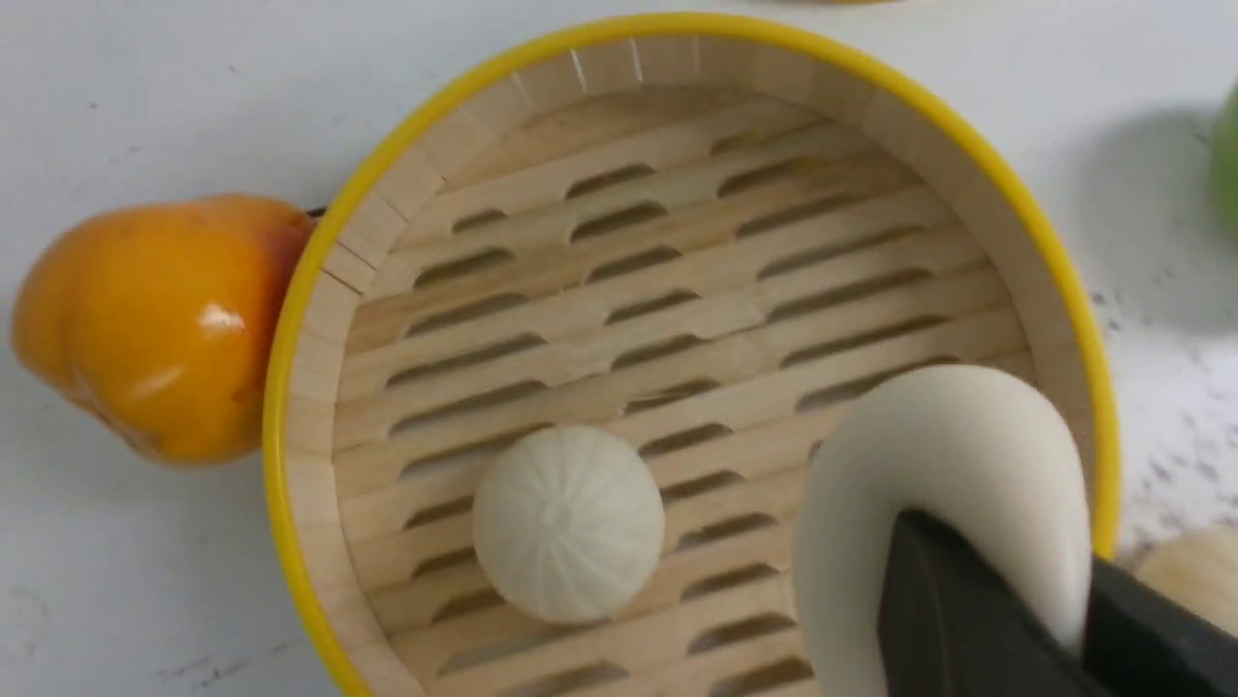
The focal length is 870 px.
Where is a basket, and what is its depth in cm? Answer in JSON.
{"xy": [685, 228], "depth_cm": 26.8}
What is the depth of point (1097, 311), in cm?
28.2
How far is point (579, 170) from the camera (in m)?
0.272
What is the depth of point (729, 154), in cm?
26.9
